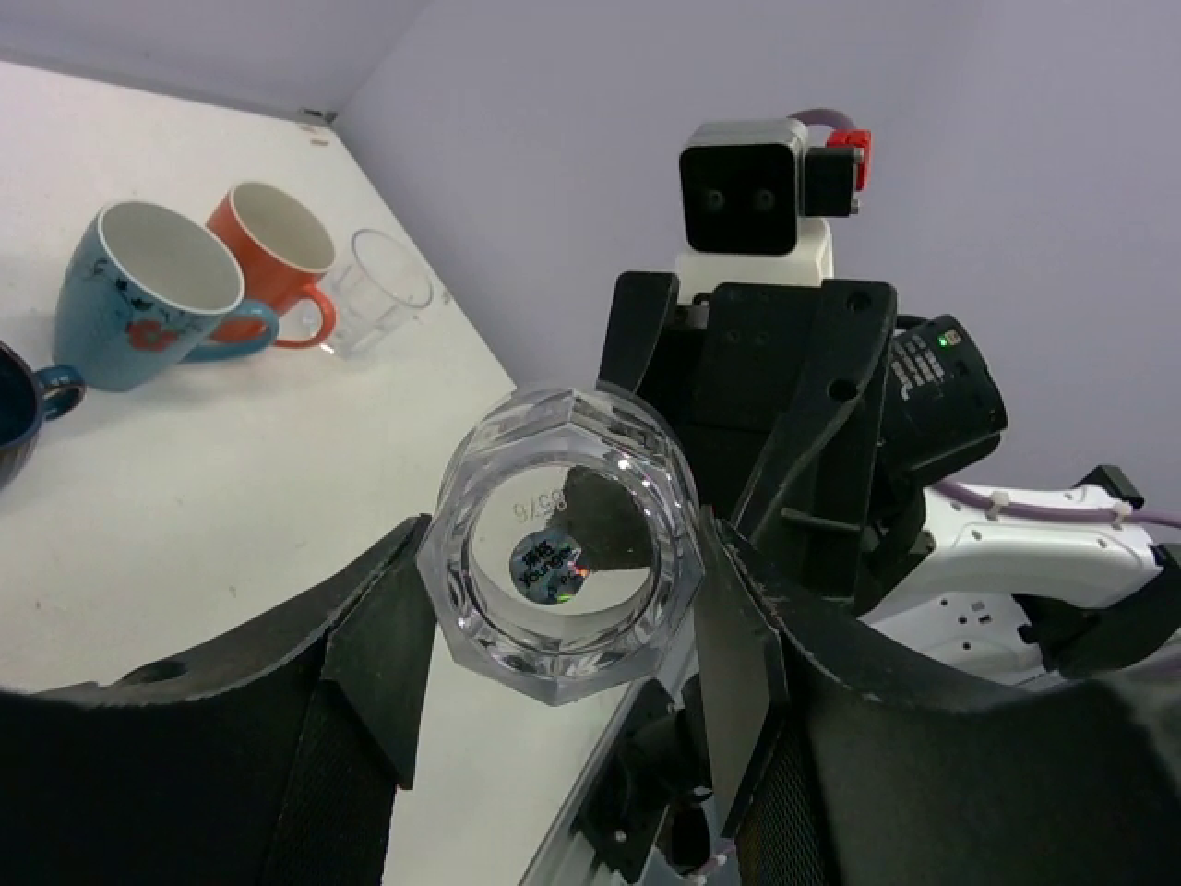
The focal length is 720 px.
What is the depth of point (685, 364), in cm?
24.9
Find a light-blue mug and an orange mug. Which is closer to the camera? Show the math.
Light-blue mug: at (120, 331), depth ≈ 40.0 cm
Orange mug: at (298, 253), depth ≈ 53.7 cm
Depths: 40.0 < 53.7
Closer: light-blue mug
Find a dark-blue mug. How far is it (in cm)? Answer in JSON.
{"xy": [34, 397], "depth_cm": 35.1}
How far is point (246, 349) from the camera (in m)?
0.484
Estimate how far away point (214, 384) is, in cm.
51.6
